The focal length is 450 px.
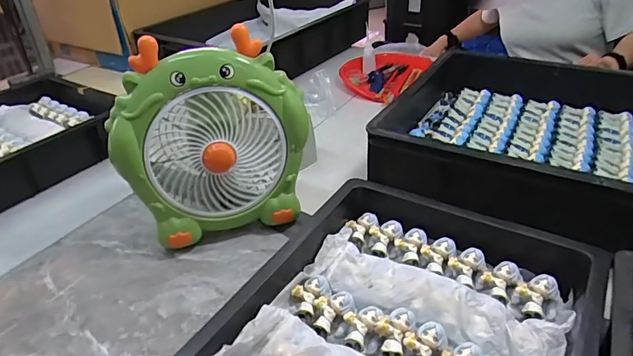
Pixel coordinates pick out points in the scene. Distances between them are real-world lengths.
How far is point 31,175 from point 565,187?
0.800m

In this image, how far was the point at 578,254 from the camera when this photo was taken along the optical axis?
48.1 cm

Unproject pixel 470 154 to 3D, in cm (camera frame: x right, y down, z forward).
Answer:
(21.1, -3.1, 61.2)

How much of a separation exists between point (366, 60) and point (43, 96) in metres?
0.748

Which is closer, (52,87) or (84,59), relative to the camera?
(52,87)

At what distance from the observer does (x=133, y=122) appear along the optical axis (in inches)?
21.46

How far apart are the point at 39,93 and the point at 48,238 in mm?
447

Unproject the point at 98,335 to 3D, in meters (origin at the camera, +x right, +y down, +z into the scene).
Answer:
(-0.253, 0.182, 0.520)

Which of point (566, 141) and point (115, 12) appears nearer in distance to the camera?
point (566, 141)

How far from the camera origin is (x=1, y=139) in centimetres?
83.3

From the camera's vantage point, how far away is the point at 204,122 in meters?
0.586

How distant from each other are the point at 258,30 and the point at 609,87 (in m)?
1.059

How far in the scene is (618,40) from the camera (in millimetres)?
1123

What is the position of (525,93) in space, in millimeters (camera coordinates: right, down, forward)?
(401, -163, 859)

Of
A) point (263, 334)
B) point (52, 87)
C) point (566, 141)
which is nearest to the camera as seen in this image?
point (263, 334)

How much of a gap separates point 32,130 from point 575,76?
3.301 feet

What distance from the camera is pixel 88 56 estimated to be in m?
1.291

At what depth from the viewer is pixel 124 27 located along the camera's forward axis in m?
1.153

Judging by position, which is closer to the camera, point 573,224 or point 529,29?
point 573,224

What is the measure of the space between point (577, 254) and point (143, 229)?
1.897ft

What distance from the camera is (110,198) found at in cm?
74.1

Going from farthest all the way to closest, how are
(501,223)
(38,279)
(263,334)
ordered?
(38,279), (501,223), (263,334)

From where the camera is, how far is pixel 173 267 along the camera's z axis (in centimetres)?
61.3
